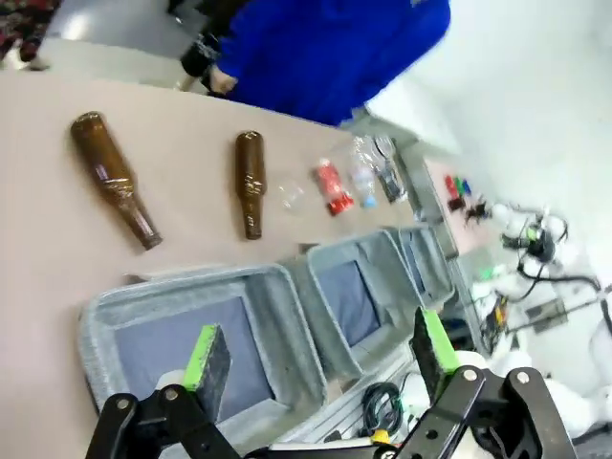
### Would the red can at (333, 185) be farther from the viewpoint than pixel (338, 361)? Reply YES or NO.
YES.

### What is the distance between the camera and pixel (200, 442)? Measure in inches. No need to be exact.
3 in.

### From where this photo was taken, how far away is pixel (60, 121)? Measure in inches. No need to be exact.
14 in.

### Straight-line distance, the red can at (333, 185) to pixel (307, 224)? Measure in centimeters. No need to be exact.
12 cm.

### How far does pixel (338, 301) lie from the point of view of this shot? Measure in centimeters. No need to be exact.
67 cm.

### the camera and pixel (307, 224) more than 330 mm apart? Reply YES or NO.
YES.

